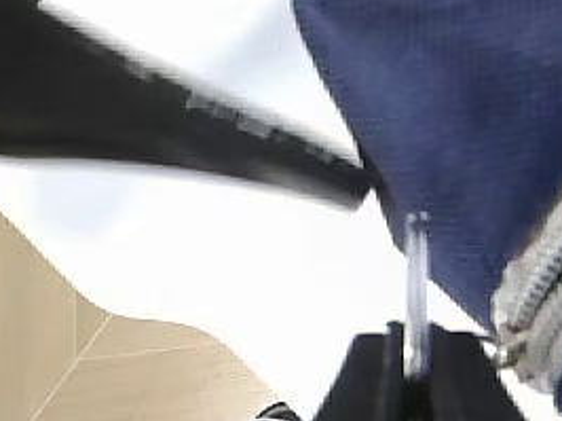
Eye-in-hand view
Of the point at (489, 367) and the point at (104, 252), the one in front from the camera's view is the point at (489, 367).
Of the point at (125, 293) and the point at (400, 278), nearest the camera position is the point at (400, 278).
Between the point at (134, 3) and the point at (9, 70), the nearer to the camera turns out to be the point at (9, 70).
The distance from the point at (489, 367) to the point at (214, 49) is 12.3in.
